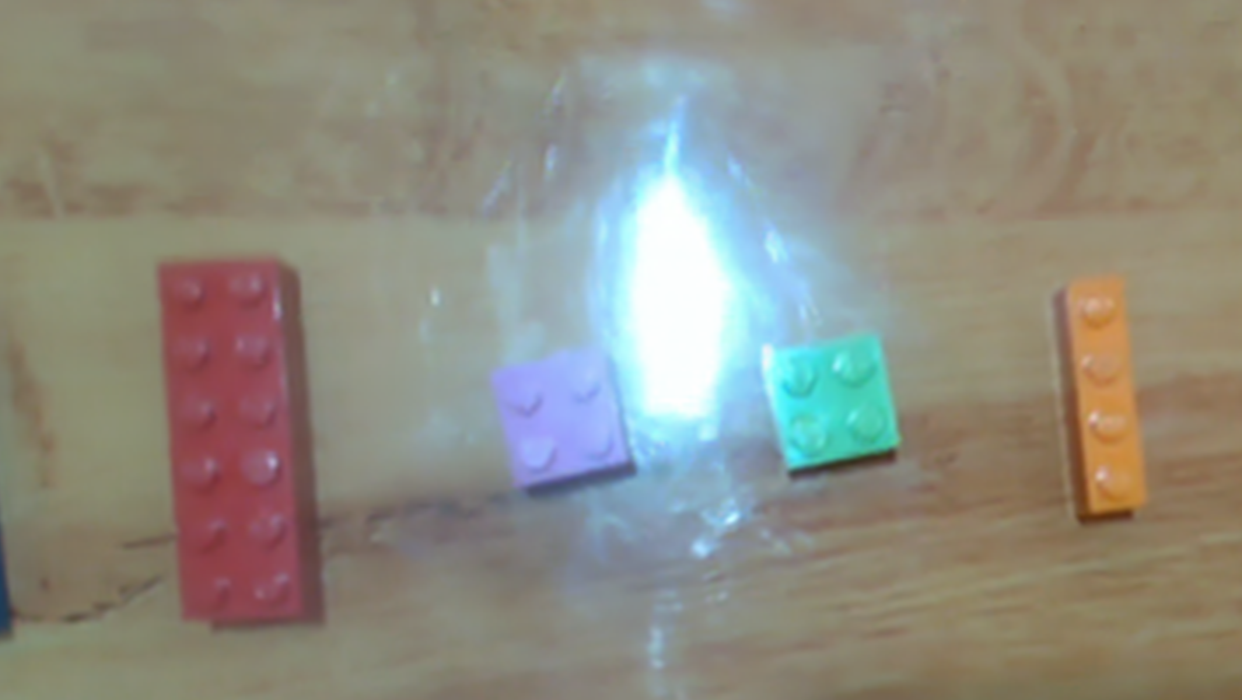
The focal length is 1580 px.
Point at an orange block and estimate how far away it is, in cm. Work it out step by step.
Location: (1096, 323)
Edges: (1088, 278), (1113, 511)
Span in pixels = √((1113 − 1088)² + (511 − 278)²) = 234 px
True span ≈ 3.3 cm
Depth = focal length × true span ÷ span in pixels = 1580 × 3.3 ÷ 234 = 22.3 cm
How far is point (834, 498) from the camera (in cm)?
22.8
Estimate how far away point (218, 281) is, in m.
0.214
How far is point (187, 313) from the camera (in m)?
0.214
